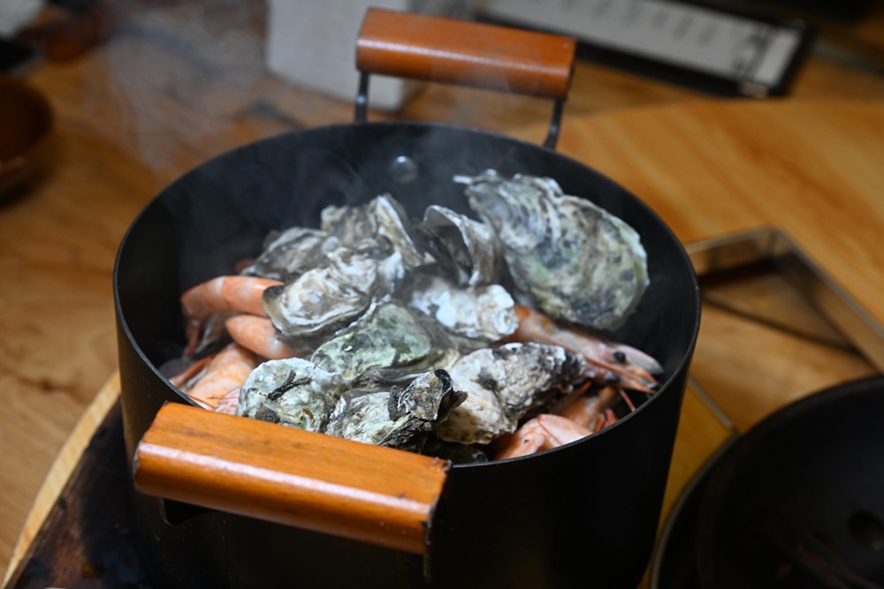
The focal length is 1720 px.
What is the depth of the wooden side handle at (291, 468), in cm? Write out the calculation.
Edge pixels: (139, 442), (435, 508)
Real size ≈ 10.2 cm
Apparent size = √((435 - 139)² + (508 - 442)²) = 303 px
Depth = focal length × real size / apparent size = 1720 × 10.2 / 303 = 57.9 cm
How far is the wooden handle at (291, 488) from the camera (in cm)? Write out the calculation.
Edge pixels: (138, 443), (435, 508)
Real size ≈ 10.2 cm
Apparent size = √((435 - 138)² + (508 - 443)²) = 304 px
Depth = focal length × real size / apparent size = 1720 × 10.2 / 304 = 57.7 cm
